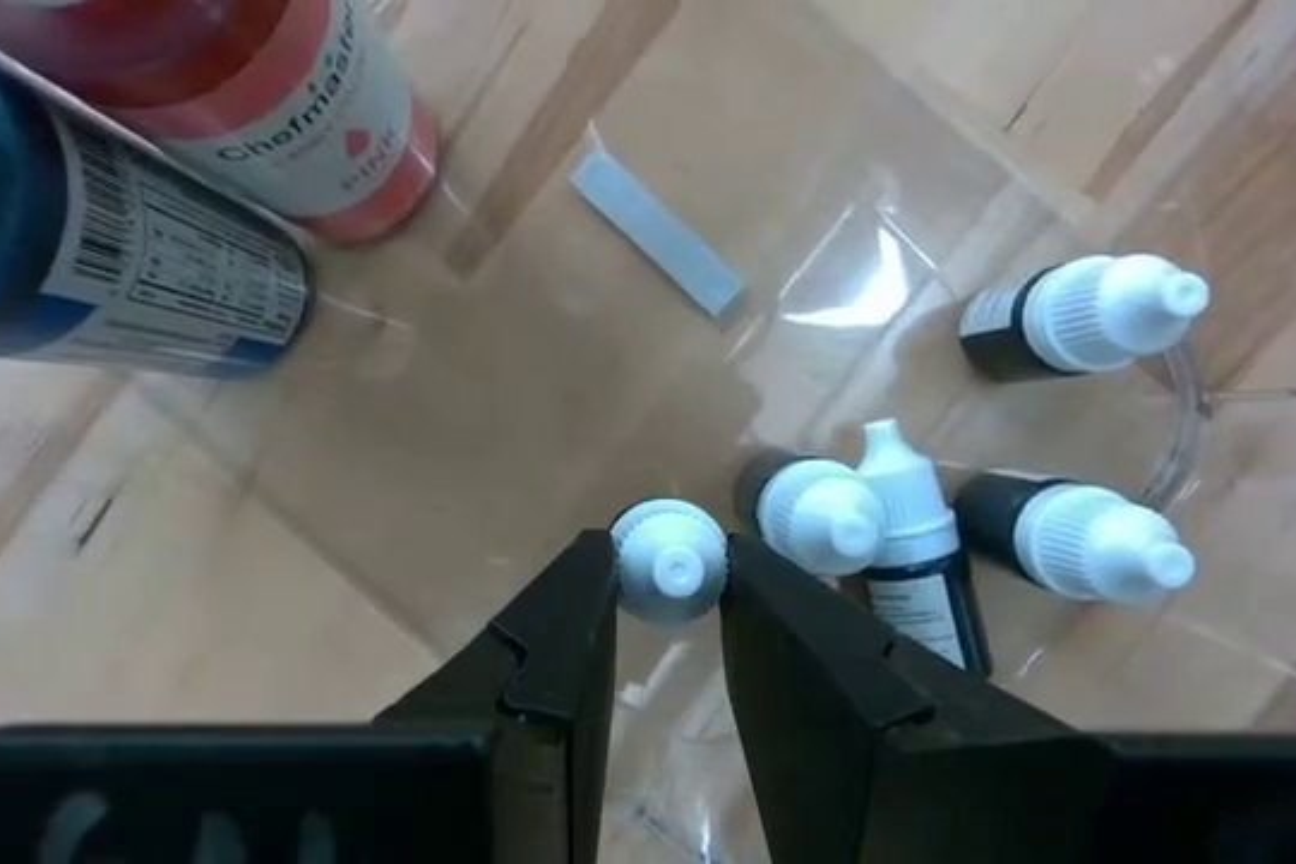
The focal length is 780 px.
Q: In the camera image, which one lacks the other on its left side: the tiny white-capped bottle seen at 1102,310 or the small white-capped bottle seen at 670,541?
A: the small white-capped bottle
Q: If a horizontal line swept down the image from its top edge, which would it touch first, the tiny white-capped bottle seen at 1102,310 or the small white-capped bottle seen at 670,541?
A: the tiny white-capped bottle
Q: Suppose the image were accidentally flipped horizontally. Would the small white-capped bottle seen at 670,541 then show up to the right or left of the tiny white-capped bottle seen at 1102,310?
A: right
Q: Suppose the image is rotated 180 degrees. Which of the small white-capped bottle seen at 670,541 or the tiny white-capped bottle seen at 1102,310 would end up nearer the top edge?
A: the small white-capped bottle
